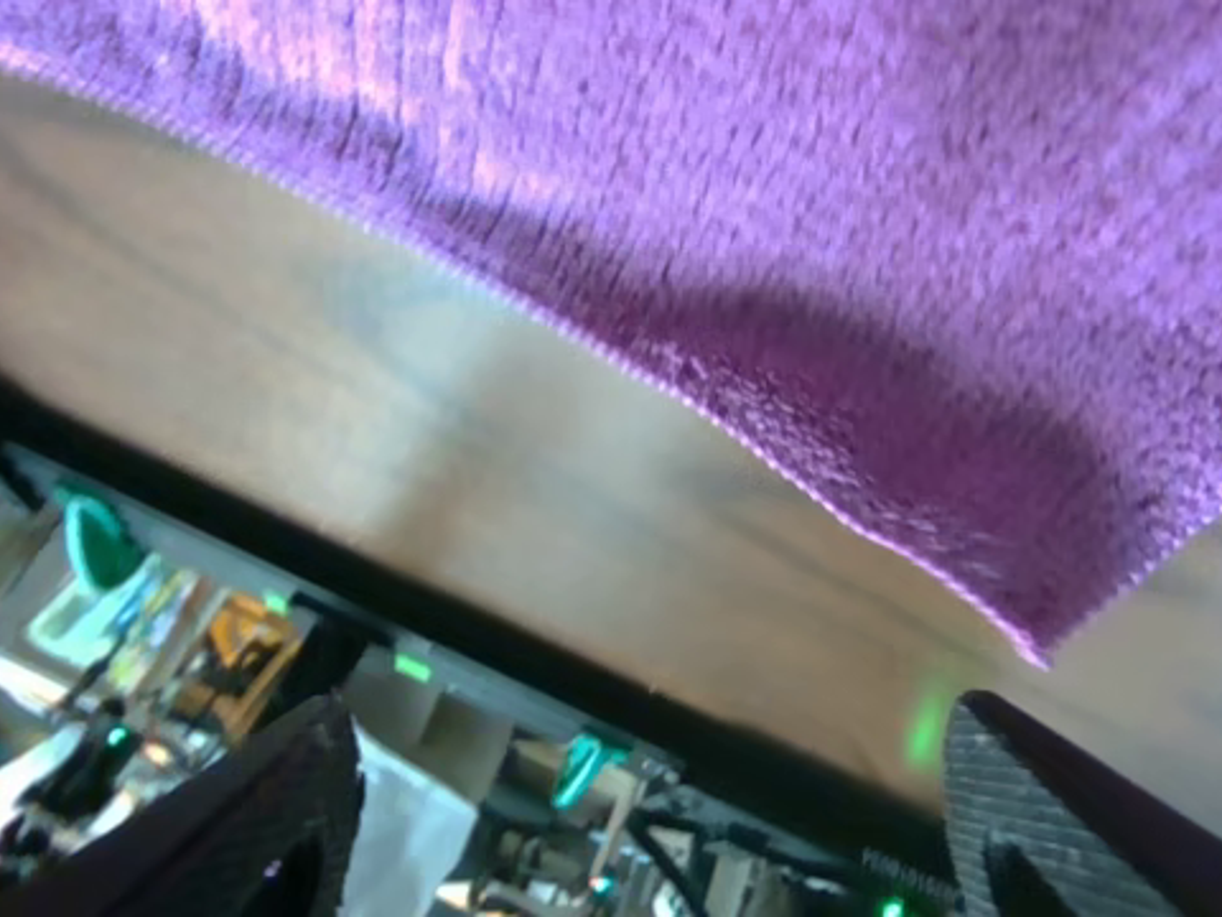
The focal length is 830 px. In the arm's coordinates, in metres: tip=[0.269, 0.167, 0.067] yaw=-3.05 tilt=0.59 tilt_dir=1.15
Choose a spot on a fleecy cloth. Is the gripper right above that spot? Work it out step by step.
Fleecy cloth: pixel (1019, 245)
Going straight down, the gripper lands at: (753, 411)
Offset right in the image ≈ 0.030 m
Offset up in the image ≈ 0.026 m
Image right, in the arm's axes = (cos(yaw), sin(yaw)) = (cos(-3.05), sin(-3.05)) = (-0.996, -0.091)
Image up, in the arm's axes = (-sin(yaw), cos(yaw)) = (0.091, -0.996)
Move = offset right × image right + offset up × image up = 0.030 × (-0.996, -0.091) + 0.026 × (0.091, -0.996) = (-0.028, -0.029) m
New position = tip + move = (0.269, 0.167) + (-0.028, -0.029) = (0.241, 0.138) m
Distance to move = √((-0.028)² + (-0.029)²) = 0.040 m
Lined up (within 0.02 m)? 0.040 ≥ 0.02, so no
